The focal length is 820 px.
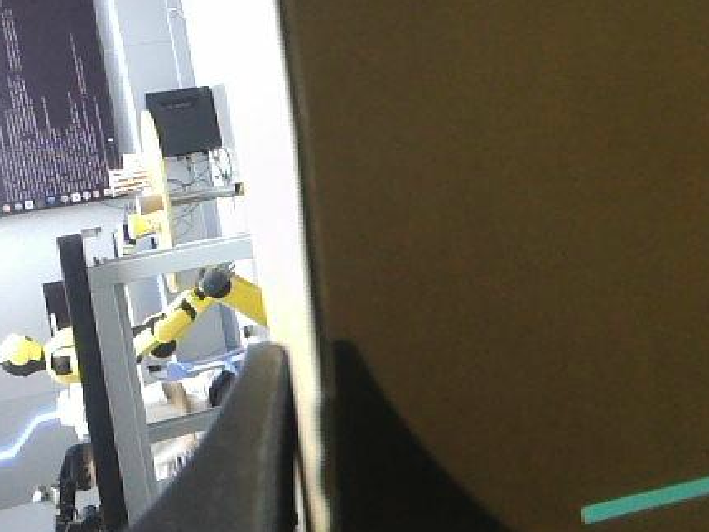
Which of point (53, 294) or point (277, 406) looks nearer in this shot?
point (277, 406)

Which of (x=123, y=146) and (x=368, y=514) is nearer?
(x=368, y=514)

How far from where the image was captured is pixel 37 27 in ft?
16.70

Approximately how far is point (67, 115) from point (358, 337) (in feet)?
18.23

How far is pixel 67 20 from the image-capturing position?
513.7cm

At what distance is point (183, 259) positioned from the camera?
2.17m

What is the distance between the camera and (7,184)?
5217mm

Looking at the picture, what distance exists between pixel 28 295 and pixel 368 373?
5.72m

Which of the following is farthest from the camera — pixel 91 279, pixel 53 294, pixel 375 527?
pixel 53 294

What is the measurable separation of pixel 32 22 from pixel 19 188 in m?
1.08

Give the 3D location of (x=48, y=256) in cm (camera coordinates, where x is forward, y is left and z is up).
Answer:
(538.5, 204.3, 6.3)

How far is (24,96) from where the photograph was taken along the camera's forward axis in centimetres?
514.2

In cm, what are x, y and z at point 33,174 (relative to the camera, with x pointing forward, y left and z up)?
(525.3, 211.0, 59.7)

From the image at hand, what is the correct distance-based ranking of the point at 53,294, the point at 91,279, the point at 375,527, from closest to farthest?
the point at 375,527 → the point at 91,279 → the point at 53,294

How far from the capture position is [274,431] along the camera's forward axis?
0.09 metres

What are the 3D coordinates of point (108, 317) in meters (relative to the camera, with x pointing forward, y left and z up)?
(2.019, 0.610, -0.128)

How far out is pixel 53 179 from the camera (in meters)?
5.29

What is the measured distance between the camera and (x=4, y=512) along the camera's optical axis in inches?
219.75

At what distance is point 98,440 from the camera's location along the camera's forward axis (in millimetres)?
2000

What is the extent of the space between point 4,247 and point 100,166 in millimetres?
817

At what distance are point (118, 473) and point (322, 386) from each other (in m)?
2.09

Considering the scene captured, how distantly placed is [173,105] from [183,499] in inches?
224.52

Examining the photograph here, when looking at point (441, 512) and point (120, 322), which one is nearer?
point (441, 512)
